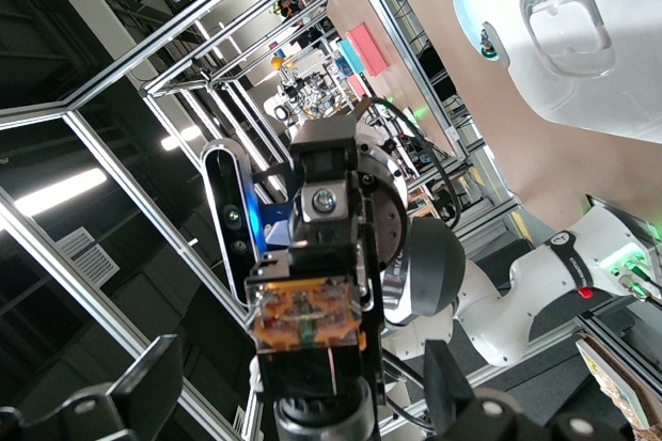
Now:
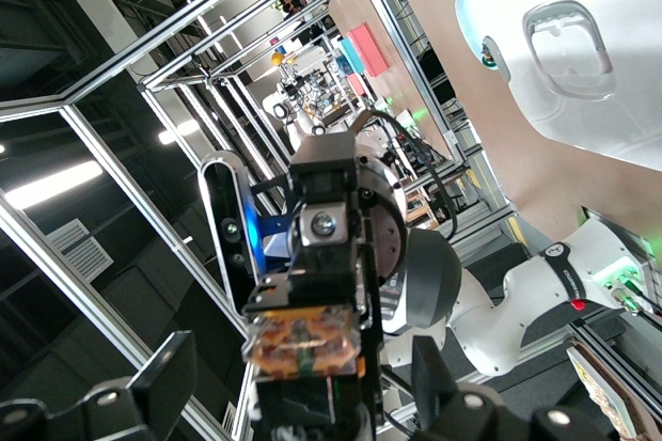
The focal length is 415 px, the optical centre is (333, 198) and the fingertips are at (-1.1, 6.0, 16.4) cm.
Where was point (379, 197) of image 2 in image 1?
[380, 181]
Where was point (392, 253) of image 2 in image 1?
[393, 238]
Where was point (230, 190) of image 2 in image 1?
[231, 177]
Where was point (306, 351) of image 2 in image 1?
[308, 323]
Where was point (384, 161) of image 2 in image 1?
[385, 149]
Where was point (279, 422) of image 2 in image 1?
[280, 394]
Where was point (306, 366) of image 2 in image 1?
[308, 338]
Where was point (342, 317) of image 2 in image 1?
[343, 289]
